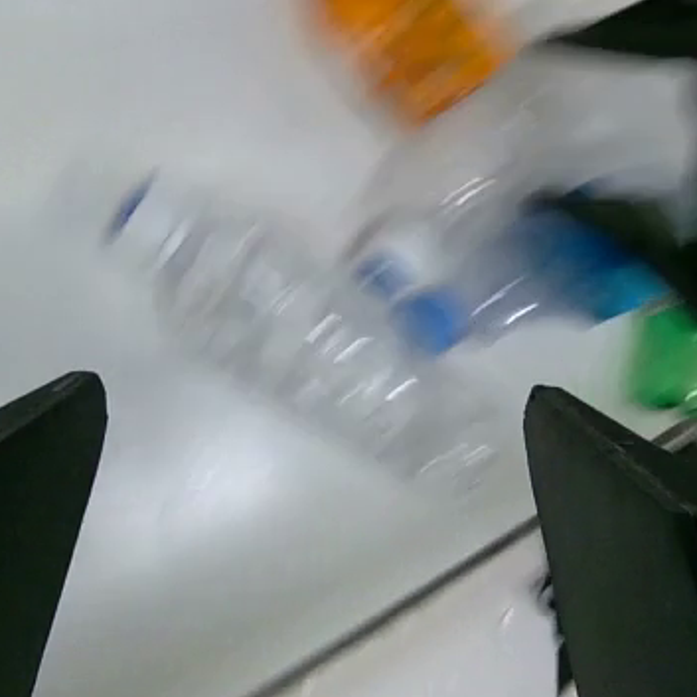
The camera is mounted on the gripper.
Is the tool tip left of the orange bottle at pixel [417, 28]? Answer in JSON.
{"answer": true}
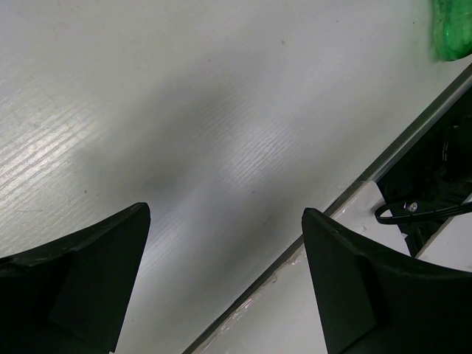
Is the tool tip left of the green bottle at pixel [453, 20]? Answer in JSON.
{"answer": true}
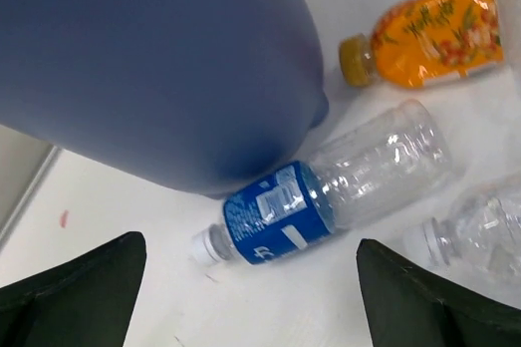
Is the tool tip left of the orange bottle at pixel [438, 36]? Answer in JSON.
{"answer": true}
